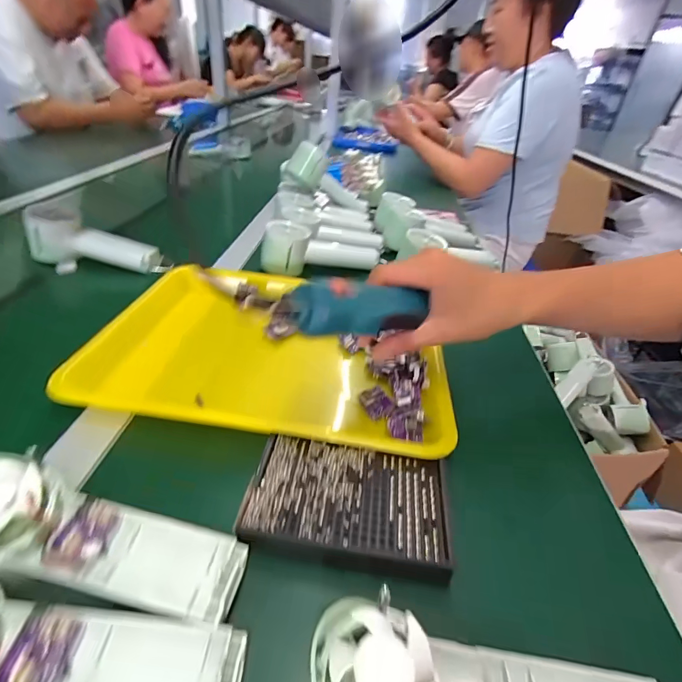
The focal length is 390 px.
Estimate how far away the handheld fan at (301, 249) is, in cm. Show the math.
Edge pixels: (262, 243), (378, 260)
True size across the line of sight ≈ 17.5 cm
Size in pixels = sqrt((378 - 262)^2 + (260 - 243)^2) = 117 px
Distance from the camera = focal length * true size / size in pixels = 390 * 17.5 / 117 = 58.3 cm
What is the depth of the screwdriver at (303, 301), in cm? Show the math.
Edge pixels: (205, 278), (429, 297)
True size across the line of sight ≈ 14.4 cm
Size in pixels = sqrt((429 - 205)^2 + (297 - 278)^2) = 225 px
Distance from the camera = focal length * true size / size in pixels = 390 * 14.4 / 225 = 25.0 cm
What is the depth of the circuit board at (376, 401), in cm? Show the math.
Edge pixels: (366, 389), (386, 418)
True size across the line of sight ≈ 3.2 cm
Size in pixels = sqrt((386 - 366)^2 + (418 - 389)^2) = 35 px
Distance from the camera = focal length * true size / size in pixels = 390 * 3.2 / 35 = 35.7 cm
